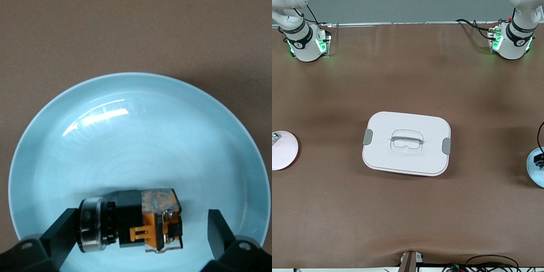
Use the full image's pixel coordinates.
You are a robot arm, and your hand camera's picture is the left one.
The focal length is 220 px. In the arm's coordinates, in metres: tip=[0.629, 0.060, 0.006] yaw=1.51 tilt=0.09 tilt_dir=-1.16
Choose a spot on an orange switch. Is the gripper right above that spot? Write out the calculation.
Orange switch: pixel (138, 221)
Going straight down, the gripper lands at: (143, 221)
Error right in the image ≈ 0.001 m
Error up in the image ≈ 0.013 m
Image right, in the arm's axes = (cos(yaw), sin(yaw)) = (cos(1.51), sin(1.51)) = (0.061, 0.998)
Image up, in the arm's axes = (-sin(yaw), cos(yaw)) = (-0.998, 0.061)
Move = error right × image right + error up × image up = 0.001 × (0.061, 0.998) + 0.013 × (-0.998, 0.061) = (-0.013, 0.002) m
Goal = tip + move = (0.629, 0.060) + (-0.013, 0.002) = (0.616, 0.062) m
Length of the move = √((-0.013)² + 0.002²) = 0.013 m
Lined up (within 0.02 m)? 0.013 < 0.02, so yes
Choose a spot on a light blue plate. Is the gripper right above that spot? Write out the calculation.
Light blue plate: pixel (138, 130)
Going straight down, the gripper lands at: (143, 221)
Error right in the image ≈ -0.001 m
Error up in the image ≈ 0.068 m
Image right, in the arm's axes = (cos(yaw), sin(yaw)) = (cos(1.51), sin(1.51)) = (0.061, 0.998)
Image up, in the arm's axes = (-sin(yaw), cos(yaw)) = (-0.998, 0.061)
Move = error right × image right + error up × image up = -0.001 × (0.061, 0.998) + 0.068 × (-0.998, 0.061) = (-0.068, 0.003) m
Goal = tip + move = (0.629, 0.060) + (-0.068, 0.003) = (0.561, 0.063) m
Length of the move = √((-0.068)² + 0.003²) = 0.068 m
Lined up (within 0.02 m)? 0.068 ≥ 0.02, so no
